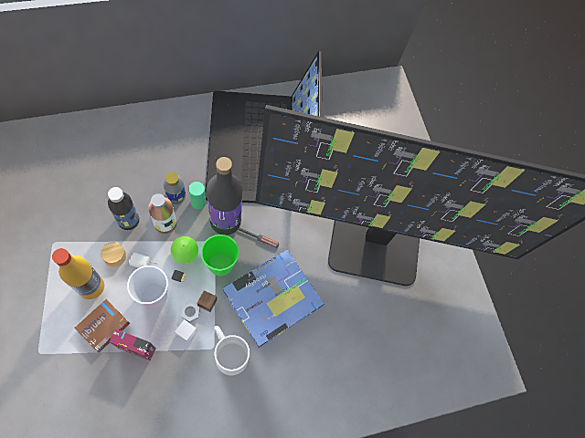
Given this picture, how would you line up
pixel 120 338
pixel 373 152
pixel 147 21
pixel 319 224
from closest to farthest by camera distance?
pixel 373 152 → pixel 120 338 → pixel 147 21 → pixel 319 224

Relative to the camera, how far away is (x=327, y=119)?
83.7cm

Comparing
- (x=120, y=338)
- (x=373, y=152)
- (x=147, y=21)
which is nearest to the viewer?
(x=373, y=152)

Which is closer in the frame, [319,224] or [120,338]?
[120,338]

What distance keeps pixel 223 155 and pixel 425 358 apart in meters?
0.700

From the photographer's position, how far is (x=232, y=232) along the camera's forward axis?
1.271 metres

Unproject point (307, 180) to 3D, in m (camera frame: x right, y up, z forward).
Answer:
(0.030, 0.077, 1.032)

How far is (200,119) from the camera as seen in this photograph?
1.388 metres

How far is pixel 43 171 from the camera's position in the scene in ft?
4.219

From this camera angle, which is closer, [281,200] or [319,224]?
[281,200]

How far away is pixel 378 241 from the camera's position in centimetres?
128.3

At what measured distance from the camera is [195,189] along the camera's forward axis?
122.1 cm

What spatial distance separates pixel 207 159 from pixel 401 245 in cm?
53.6

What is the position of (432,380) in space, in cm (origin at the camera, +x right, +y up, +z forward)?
(32.2, -37.0, 120.0)

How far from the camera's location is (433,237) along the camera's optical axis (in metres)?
1.177

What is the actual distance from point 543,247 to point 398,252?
3.629ft

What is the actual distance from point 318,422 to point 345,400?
0.077 m

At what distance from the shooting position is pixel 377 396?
117.4 cm

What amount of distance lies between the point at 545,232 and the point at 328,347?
52.5cm

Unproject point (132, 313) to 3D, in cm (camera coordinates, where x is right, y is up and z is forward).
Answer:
(-36.1, -21.4, 118.3)

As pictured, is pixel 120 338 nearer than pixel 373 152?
No

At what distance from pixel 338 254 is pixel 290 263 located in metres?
0.125

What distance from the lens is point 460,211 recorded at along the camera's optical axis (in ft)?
3.392
